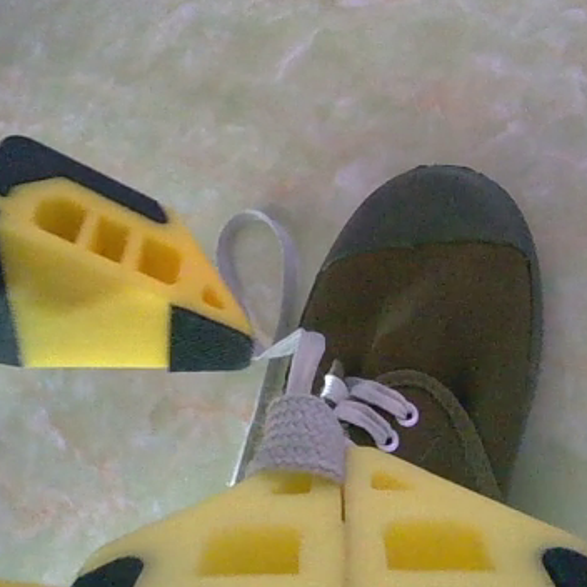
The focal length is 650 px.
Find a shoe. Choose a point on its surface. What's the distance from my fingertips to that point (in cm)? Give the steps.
Where the fingertips would meet: at (342, 482), depth ~ 9.3 cm
Shoe: at (422, 302), depth ~ 24.5 cm
Ahead = object depth - fingertip depth = 24.5 - 9.3 = 15.2 cm
Right of the fingertips ~ 3.3 cm
Down from the fingertips ~ -0.8 cm
Distance = sqrt(ahead**2 + right**2 + down**2) = sqrt(15.2**2 + 3.3**2 + (-0.8)**2) = 15.6 cm
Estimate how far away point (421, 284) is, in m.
0.25
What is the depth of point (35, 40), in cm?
54.3
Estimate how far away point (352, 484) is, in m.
0.08
